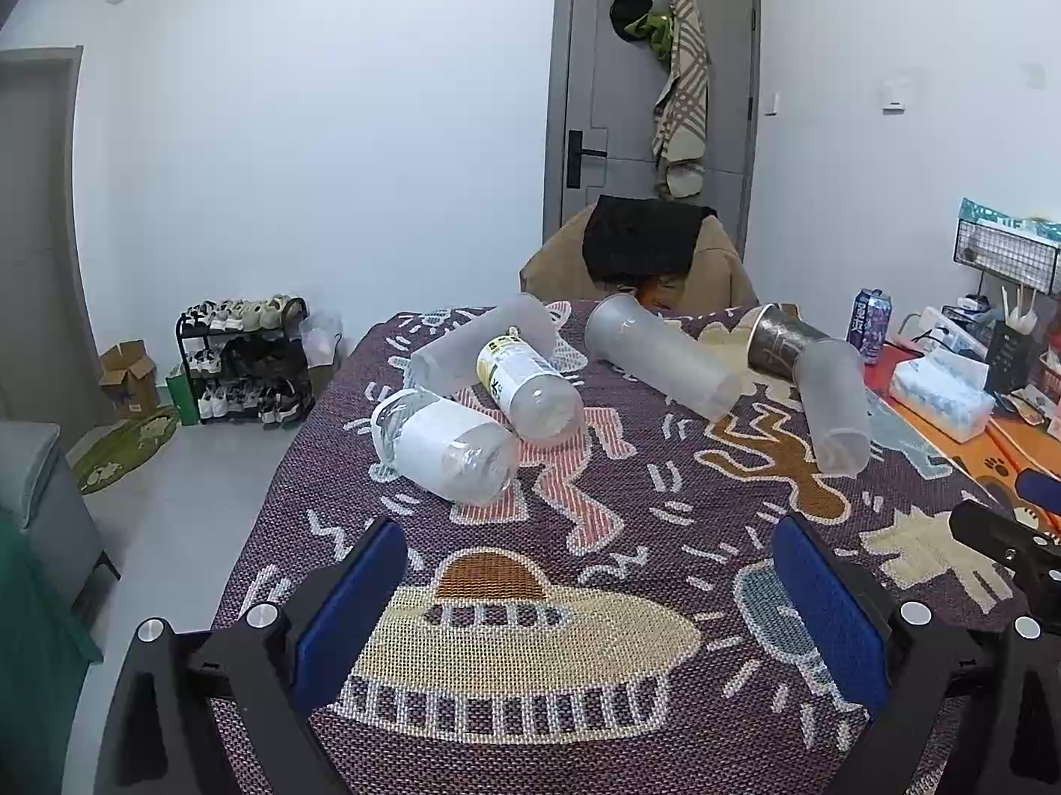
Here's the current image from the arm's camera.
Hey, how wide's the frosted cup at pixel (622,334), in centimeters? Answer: 7.0
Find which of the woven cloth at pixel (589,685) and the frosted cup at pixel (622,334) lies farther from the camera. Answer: frosted cup
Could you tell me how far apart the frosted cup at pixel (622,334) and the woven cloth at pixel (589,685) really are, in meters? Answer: 0.388
